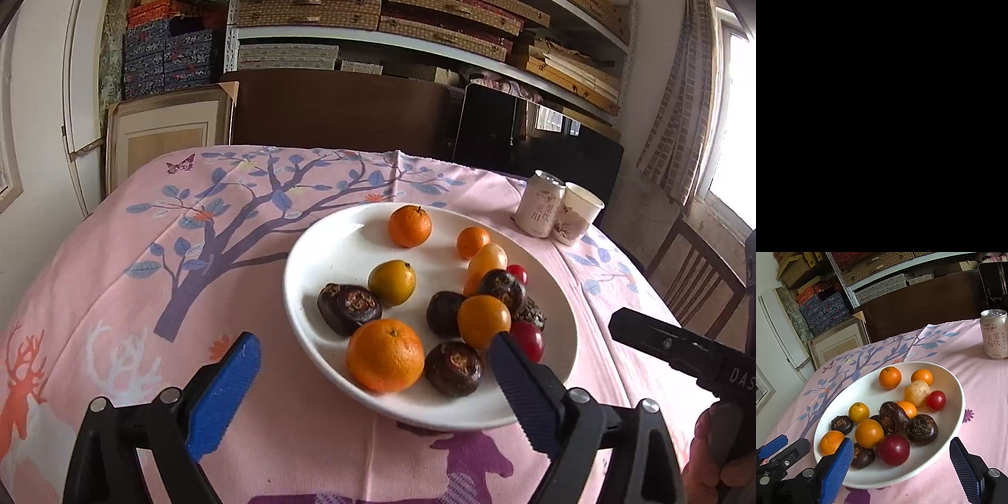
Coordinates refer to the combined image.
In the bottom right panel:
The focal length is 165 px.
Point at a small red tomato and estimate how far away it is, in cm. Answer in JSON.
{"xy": [935, 400], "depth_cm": 23.2}
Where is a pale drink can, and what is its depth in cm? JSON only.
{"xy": [995, 333], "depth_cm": 25.2}
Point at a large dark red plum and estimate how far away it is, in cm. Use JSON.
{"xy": [893, 449], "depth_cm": 18.3}
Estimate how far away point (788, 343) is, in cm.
118.3
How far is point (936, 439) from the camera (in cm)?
20.2
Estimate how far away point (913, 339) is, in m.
0.474
